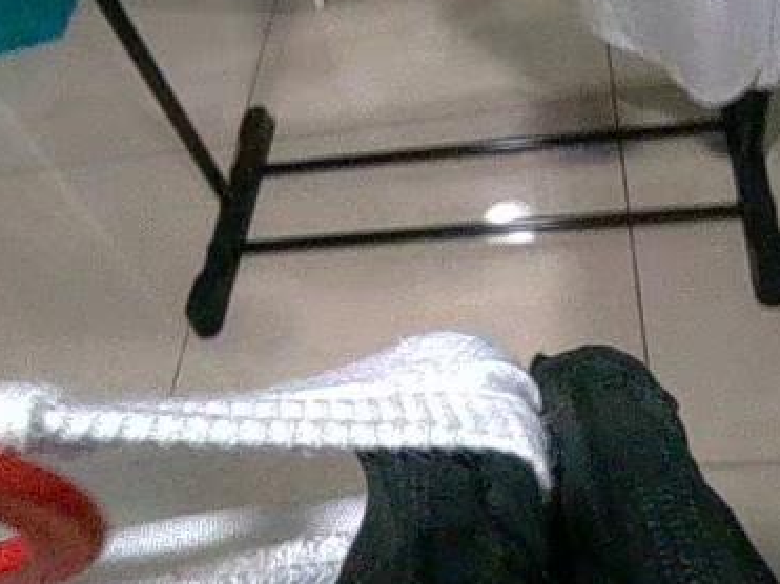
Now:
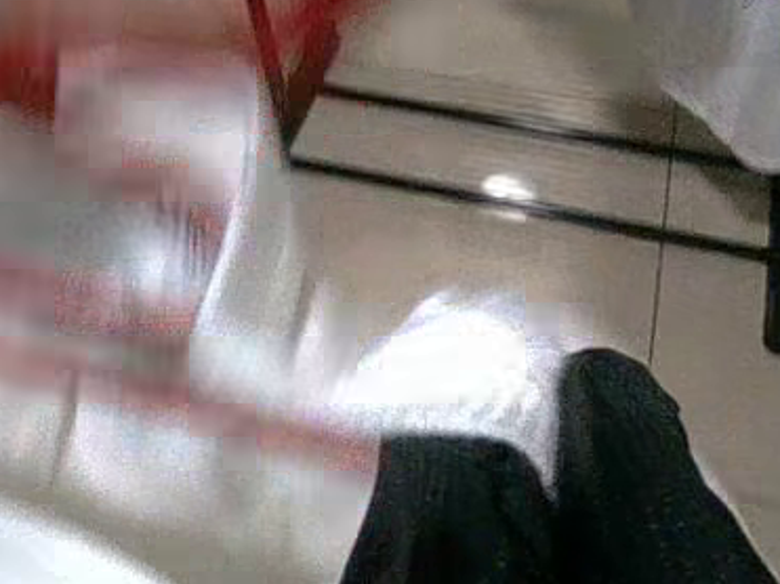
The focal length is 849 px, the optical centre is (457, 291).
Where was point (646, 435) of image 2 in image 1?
on the gripper
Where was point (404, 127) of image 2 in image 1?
[353, 184]
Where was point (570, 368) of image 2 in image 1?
on the gripper
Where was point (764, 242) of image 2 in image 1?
[732, 198]
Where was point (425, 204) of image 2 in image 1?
[390, 253]
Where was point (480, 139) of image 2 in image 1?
[429, 175]
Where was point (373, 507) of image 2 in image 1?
on the gripper
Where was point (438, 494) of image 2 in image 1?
on the gripper
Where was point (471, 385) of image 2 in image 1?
moved
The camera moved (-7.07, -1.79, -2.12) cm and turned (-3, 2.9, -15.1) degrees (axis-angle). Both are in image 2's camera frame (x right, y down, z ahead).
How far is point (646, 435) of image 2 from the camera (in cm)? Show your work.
In image 1: it moves with the camera, so can't triangulate
Depth ≈ 7.2 cm
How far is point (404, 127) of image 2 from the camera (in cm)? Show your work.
In image 1: (353, 184)
Lens distortion: small
With the camera's turn undone = (353, 184) rotated by (3, -2.9, 15.1) degrees = (346, 109)
Shift in x = 346 - 404 = -58 px
Pixels from centre = 346 - 457 = -111 px
Depth = (focal length * move right - pixels from centre * move ahead) / shift = (849 * (-7.07) - (-111) * (-2.12)) / (-58) = (-6002.43 - 235.32) / (-58) = -6237.75 / (-58) = 107.5 cm
